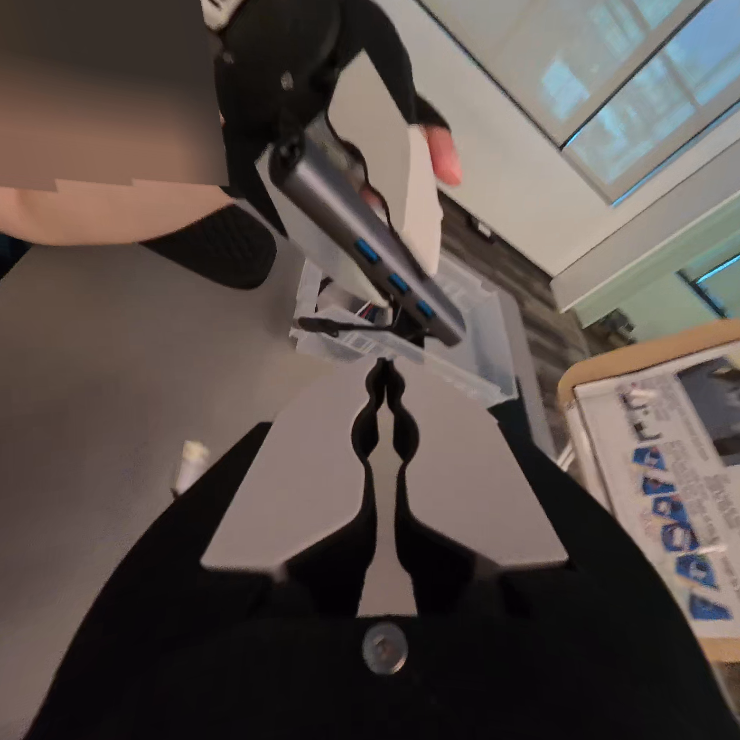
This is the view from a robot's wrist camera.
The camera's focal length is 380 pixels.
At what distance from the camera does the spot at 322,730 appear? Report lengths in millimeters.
Roughly 42 mm from the viewpoint.
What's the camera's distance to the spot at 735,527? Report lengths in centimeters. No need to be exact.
It's roughly 34 cm from the lens.
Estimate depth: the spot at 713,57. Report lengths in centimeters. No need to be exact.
Approximately 231 cm.
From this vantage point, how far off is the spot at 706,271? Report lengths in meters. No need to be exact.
3.51 m from the camera.
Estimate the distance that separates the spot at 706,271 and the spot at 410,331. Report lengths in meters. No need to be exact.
Somewhere around 4.43 m.
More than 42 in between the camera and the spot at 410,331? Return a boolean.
false
